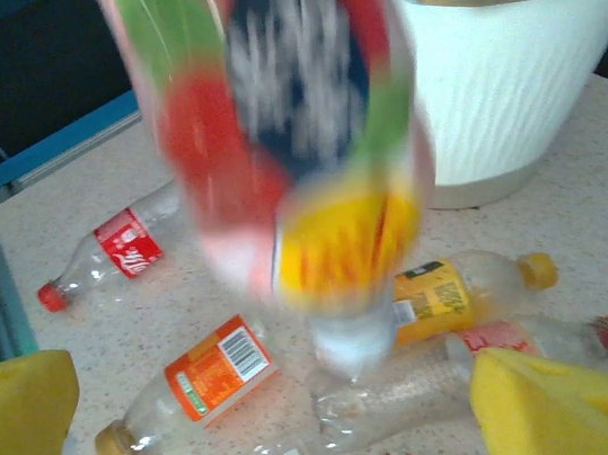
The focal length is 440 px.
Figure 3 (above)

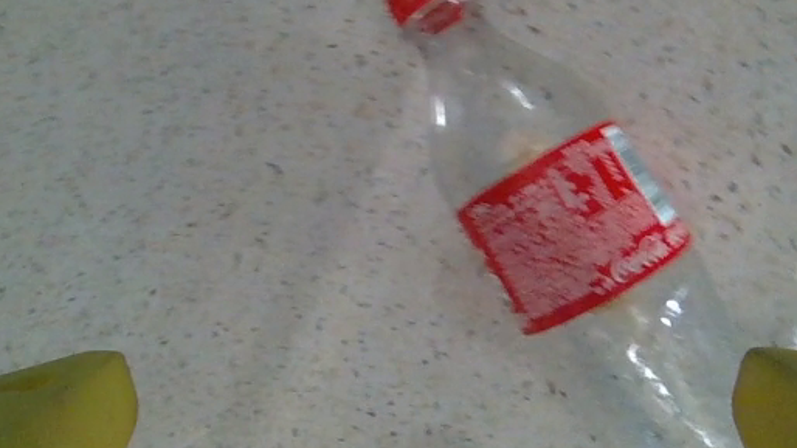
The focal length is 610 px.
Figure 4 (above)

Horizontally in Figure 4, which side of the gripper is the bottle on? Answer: Right.
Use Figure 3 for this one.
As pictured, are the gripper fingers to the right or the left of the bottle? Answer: Right.
